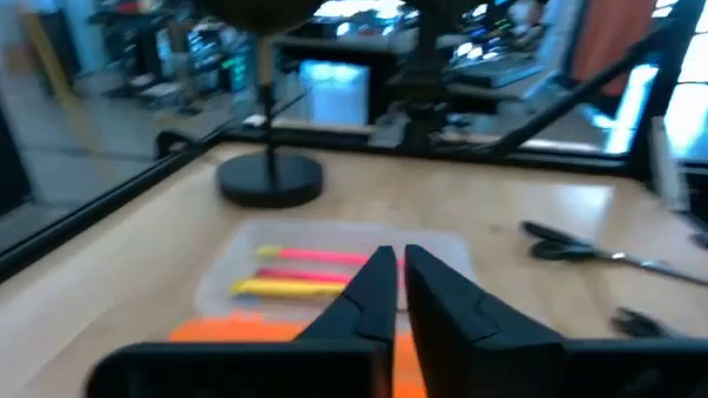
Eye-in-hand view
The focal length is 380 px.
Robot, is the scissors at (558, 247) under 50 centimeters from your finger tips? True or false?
True.
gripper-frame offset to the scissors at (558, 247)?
Right: 20.7 centimeters, down: 14.6 centimeters and forward: 27.7 centimeters.
